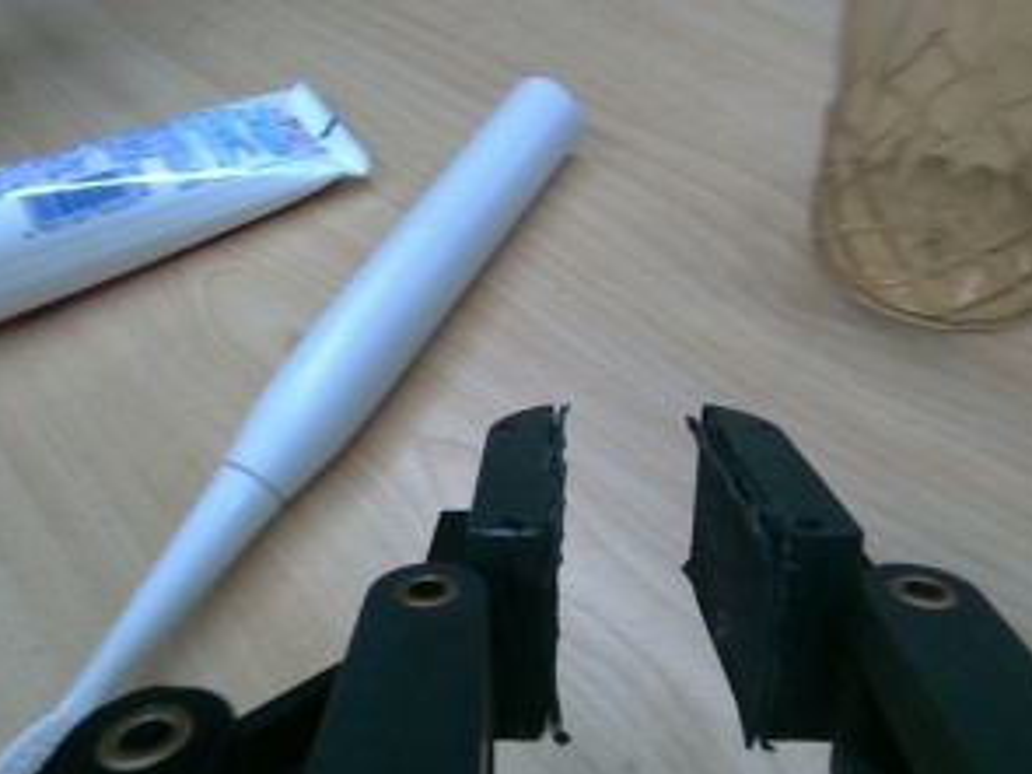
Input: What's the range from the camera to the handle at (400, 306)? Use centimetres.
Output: Roughly 19.4 centimetres.
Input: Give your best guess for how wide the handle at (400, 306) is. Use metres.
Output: Roughly 0.023 metres.
